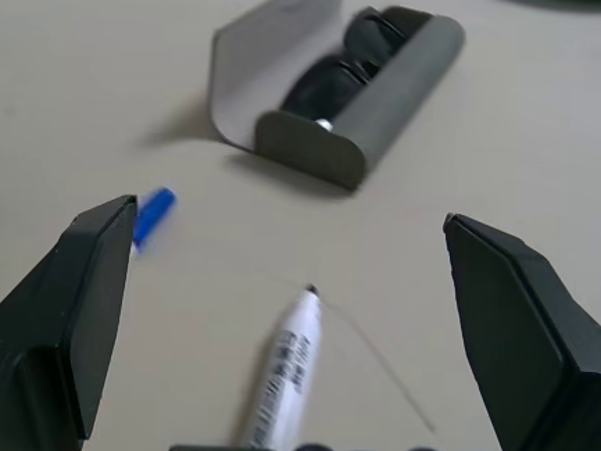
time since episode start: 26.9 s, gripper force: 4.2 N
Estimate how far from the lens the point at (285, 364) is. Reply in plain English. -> Estimated at 0.175 metres.
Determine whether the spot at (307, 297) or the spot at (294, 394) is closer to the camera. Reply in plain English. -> Pretty sure it's the spot at (294, 394).
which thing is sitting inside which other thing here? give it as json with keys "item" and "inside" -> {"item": "dark glasses", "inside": "open grey case"}
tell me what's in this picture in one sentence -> a white marker with a dark tip, an open grey case with dark glasses in it, and a partly hidden blue-ended item sit on a pale surface, with dark gripper fingers at the sides.
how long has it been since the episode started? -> it's been 26.9 s since the episode started.
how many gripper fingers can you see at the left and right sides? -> two fingers
